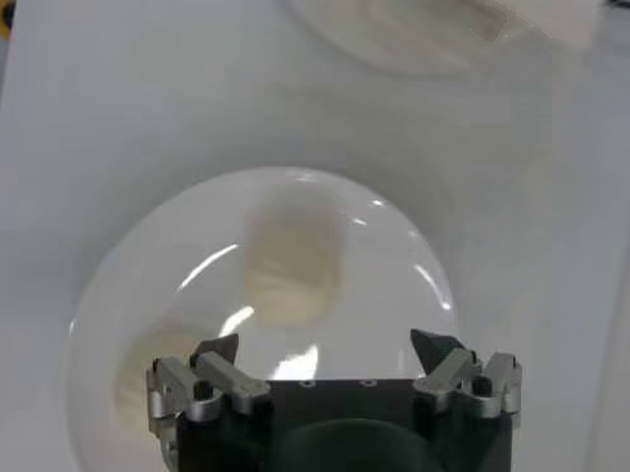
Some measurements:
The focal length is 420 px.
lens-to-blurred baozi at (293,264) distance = 33.8 cm
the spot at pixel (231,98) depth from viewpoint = 32.6 cm
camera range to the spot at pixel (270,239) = 32.9 cm
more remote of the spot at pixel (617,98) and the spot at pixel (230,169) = The spot at pixel (617,98)
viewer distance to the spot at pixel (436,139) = 37.9 cm
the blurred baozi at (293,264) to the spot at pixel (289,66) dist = 15.8 cm
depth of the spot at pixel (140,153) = 30.9 cm
